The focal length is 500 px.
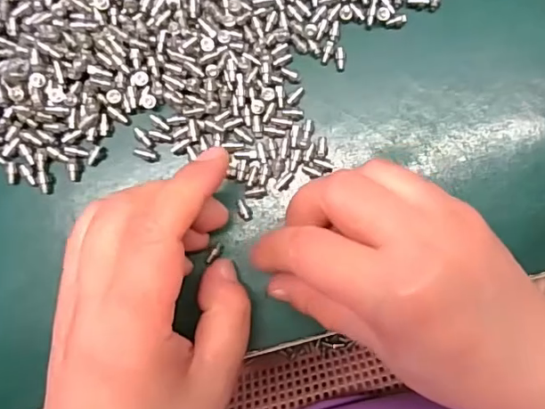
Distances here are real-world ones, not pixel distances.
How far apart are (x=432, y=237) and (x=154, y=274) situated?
9.7 centimetres

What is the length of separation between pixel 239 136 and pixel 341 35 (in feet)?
0.23

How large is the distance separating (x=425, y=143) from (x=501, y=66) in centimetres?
5.4

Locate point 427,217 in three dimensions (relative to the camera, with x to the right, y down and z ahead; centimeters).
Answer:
(5.7, 0.5, 18.0)

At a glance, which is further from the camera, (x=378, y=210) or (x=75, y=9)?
(x=75, y=9)

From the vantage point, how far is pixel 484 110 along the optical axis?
0.23 meters

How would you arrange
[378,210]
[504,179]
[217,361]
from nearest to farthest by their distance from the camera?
[378,210]
[217,361]
[504,179]

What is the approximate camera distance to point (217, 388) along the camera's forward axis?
20.1 cm

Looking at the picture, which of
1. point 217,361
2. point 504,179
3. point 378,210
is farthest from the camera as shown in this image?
point 504,179

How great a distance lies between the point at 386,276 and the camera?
172mm

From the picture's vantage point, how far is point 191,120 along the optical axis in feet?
0.77

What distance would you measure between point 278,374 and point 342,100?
22.8 cm

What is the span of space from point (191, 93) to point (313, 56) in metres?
0.06

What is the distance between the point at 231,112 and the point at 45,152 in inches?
3.29

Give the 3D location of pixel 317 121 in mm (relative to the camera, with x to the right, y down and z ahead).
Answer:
(22, -39, 238)

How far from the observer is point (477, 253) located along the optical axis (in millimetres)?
177

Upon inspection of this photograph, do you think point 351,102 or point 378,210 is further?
point 351,102

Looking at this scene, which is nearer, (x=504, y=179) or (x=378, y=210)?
(x=378, y=210)

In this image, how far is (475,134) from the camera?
23.0 centimetres

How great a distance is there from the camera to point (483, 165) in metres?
0.23

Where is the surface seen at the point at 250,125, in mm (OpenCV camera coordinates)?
(-9, -36, 235)

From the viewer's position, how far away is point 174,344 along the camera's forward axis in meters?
0.19

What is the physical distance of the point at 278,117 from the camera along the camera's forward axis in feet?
0.77
